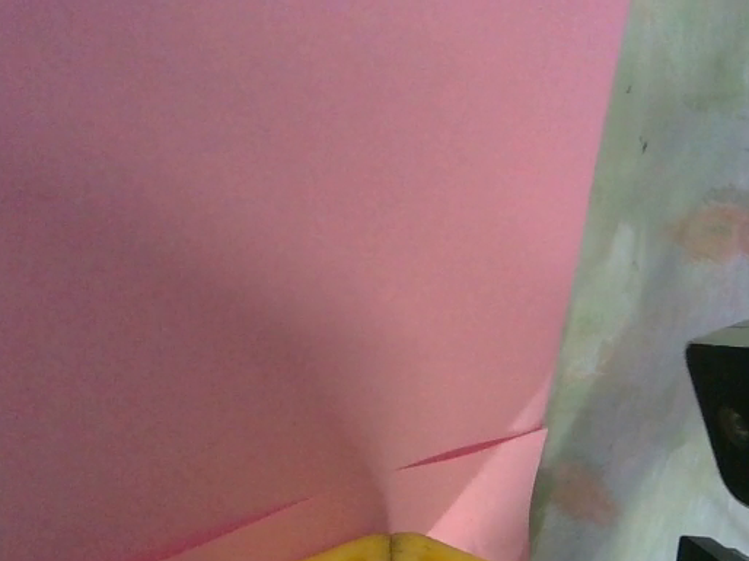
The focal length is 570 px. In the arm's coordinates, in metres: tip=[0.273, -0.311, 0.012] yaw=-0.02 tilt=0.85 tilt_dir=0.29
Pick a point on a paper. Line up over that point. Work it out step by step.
Paper: pixel (284, 263)
Spot straight below the gripper: (390, 527)
Gap right in the picture ≈ -0.020 m
Gap up in the picture ≈ 0.046 m
Picture right, in the arm's axes = (cos(yaw), sin(yaw)) = (cos(-0.02), sin(-0.02)) = (1.000, -0.020)
Picture up, in the arm's axes = (-sin(yaw), cos(yaw)) = (0.020, 1.000)
Move = gap right × picture right + gap up × picture up = -0.020 × (1.000, -0.020) + 0.046 × (0.020, 1.000) = (-0.019, 0.046) m
Goal = tip + move = (0.273, -0.311) + (-0.019, 0.046) = (0.254, -0.265) m
Distance to move = √((-0.019)² + 0.046²) = 0.050 m
Lined up to begin with (within 0.02 m)? 0.050 ≥ 0.02, so no
